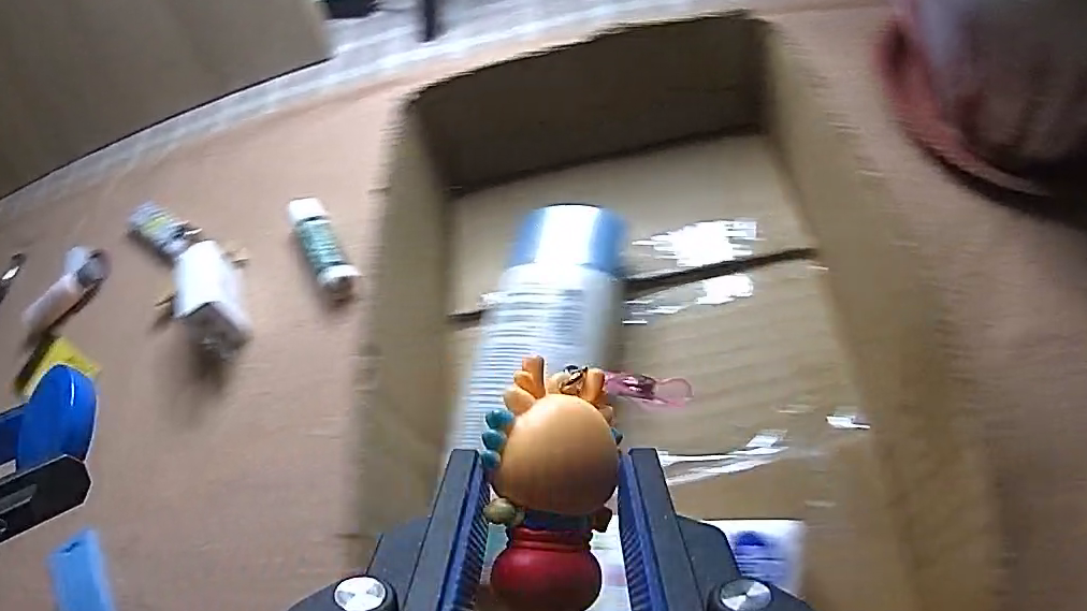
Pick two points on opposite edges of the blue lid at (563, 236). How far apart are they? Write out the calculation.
True size ≈ 4.3 cm
Edges: (518, 231), (625, 244)
Apparent size = √((625 - 518)² + (244 - 231)²) = 108 px
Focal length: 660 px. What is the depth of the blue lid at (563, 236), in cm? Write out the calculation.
Depth = focal length · true size / apparent size = 660 · 4.3 / 108 = 26.3 cm
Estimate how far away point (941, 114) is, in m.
0.274
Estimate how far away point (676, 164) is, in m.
0.299
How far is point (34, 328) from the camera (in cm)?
36.1
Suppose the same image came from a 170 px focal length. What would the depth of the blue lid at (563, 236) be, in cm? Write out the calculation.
Depth = focal length · true size / apparent size = 170 · 4.3 / 108 = 6.8 cm
